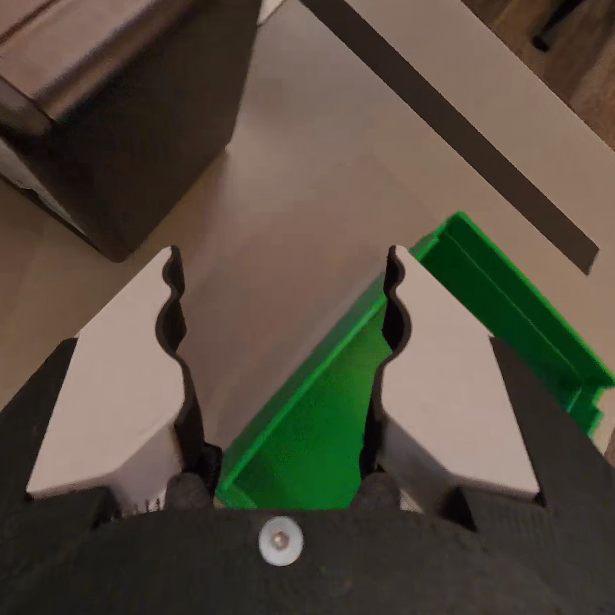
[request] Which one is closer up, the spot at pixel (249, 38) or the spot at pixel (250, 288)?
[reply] the spot at pixel (249, 38)
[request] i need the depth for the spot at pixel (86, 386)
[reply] 74 mm
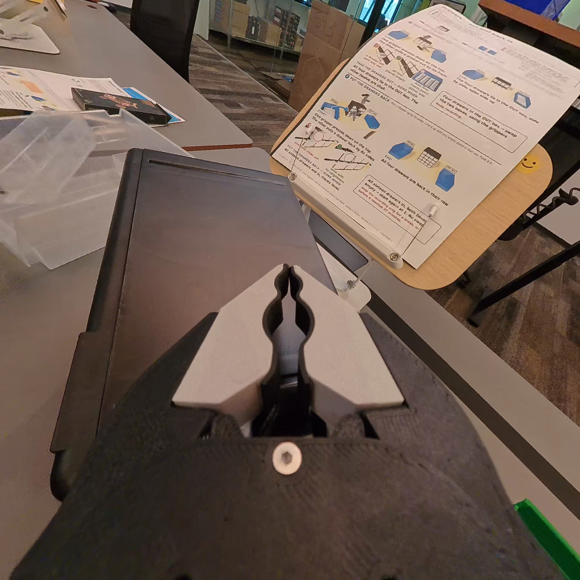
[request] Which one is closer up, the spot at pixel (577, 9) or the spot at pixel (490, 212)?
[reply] the spot at pixel (490, 212)
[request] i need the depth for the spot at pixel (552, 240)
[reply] 3288 mm
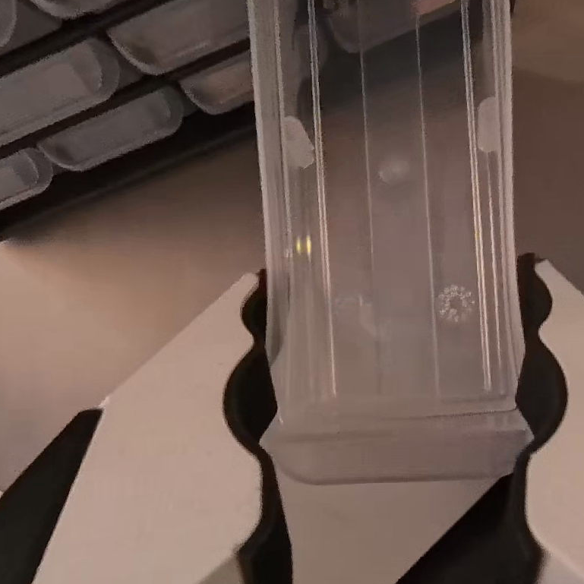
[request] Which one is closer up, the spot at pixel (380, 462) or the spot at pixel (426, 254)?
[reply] the spot at pixel (380, 462)
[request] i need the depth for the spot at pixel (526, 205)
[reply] 264 mm
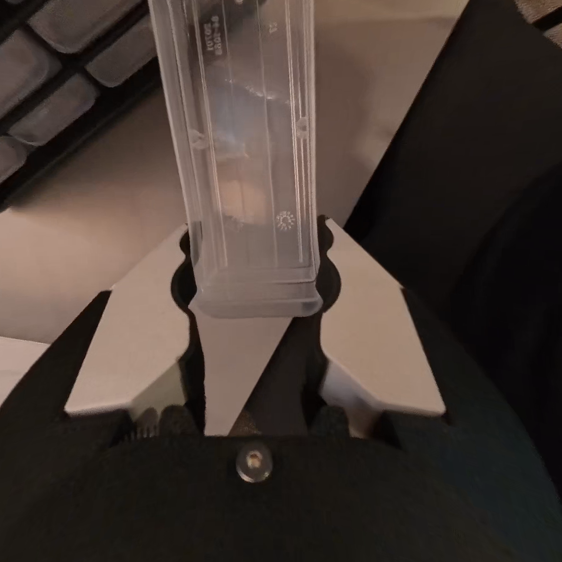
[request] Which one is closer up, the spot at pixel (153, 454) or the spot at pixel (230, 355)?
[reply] the spot at pixel (153, 454)
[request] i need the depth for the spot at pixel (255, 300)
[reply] 136 mm
